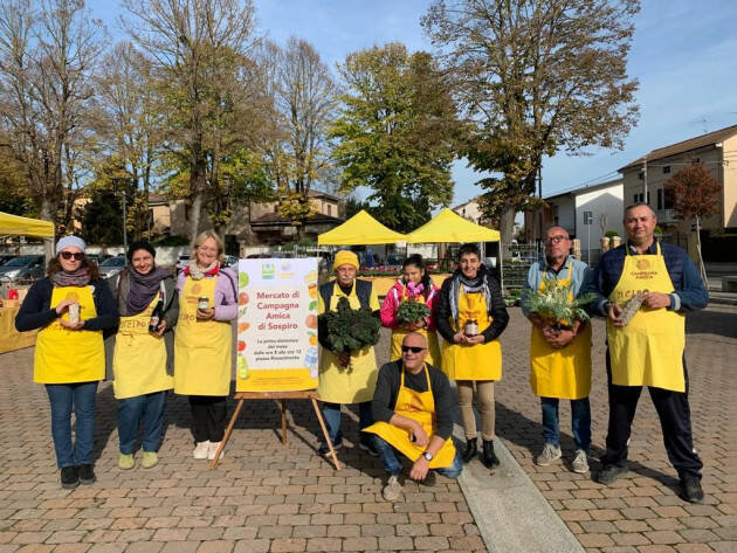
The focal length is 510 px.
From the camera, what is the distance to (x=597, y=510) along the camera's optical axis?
3498mm

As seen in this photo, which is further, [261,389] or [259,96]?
[259,96]

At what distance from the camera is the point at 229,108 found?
2611 centimetres

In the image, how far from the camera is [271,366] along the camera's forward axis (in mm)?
4500

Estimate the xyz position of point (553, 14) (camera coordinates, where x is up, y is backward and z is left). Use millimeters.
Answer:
(10446, -20312, -7392)

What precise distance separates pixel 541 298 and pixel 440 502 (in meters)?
1.70

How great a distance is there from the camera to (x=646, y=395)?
6.36m

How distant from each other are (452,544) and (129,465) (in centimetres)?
279

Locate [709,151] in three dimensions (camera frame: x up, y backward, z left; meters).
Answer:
(9.25, -37.66, -25.20)

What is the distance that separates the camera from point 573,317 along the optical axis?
3973mm

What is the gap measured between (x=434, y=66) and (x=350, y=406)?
19.4 meters

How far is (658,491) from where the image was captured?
3.74m

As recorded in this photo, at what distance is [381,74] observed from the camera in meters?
34.0

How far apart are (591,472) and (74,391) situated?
164 inches

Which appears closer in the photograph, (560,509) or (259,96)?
(560,509)

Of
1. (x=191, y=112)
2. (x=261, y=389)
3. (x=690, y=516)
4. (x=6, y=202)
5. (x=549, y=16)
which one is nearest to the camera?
(x=690, y=516)

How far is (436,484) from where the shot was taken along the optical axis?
3965 millimetres

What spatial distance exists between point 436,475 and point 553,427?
1059 millimetres

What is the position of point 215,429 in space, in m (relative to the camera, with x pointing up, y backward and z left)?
(-1.37, -4.57, 1.37)

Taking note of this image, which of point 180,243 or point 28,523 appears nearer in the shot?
point 28,523

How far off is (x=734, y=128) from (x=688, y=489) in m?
44.4

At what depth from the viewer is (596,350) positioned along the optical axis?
9.36 m

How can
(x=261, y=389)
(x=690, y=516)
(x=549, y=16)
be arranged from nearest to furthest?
(x=690, y=516)
(x=261, y=389)
(x=549, y=16)
